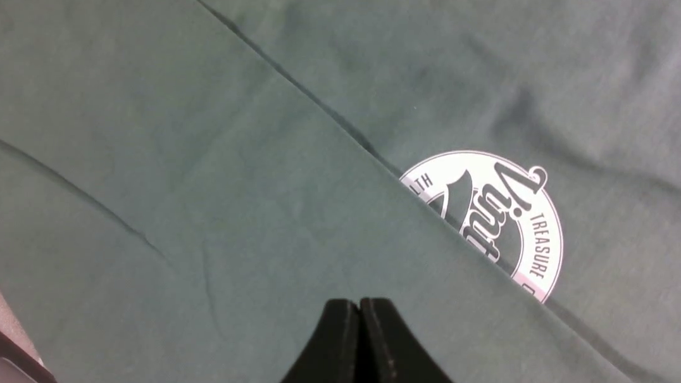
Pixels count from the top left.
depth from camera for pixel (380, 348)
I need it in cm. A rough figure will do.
Approx. 9 centimeters.
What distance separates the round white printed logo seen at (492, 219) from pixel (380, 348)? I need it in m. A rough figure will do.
Approx. 0.17 meters.
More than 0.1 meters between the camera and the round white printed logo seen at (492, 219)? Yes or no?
Yes.
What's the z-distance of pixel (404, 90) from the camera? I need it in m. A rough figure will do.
Approx. 0.26 meters.
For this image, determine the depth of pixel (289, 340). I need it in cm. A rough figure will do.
Approx. 26 centimeters.
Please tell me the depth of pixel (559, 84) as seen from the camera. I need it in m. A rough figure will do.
Approx. 0.25 meters.
